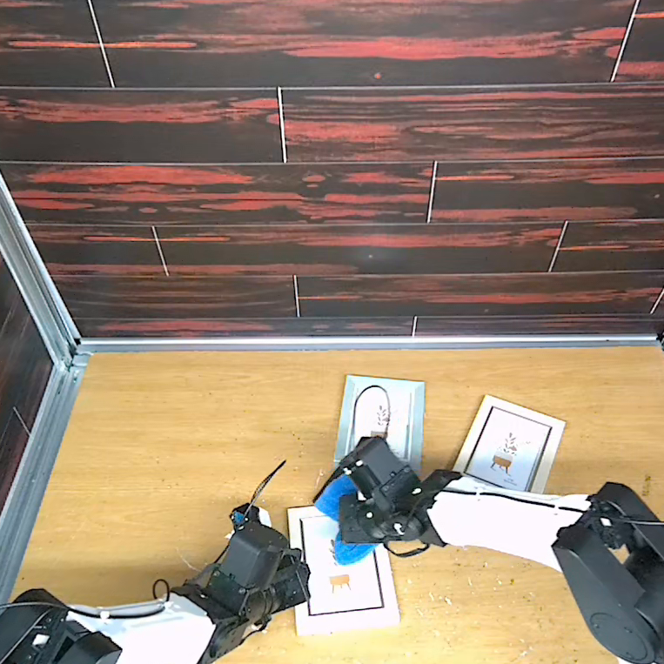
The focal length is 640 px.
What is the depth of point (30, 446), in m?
1.14
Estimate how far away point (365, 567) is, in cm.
92.6
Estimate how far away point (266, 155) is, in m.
0.95
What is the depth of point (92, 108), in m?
0.90
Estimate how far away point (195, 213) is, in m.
1.02
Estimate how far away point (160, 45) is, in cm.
83.1
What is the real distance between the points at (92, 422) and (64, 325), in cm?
22.4
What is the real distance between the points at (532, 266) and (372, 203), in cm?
31.2
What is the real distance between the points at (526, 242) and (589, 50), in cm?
30.8
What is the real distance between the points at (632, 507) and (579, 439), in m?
0.57
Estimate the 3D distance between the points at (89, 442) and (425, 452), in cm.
57.4
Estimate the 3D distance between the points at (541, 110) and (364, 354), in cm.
50.9
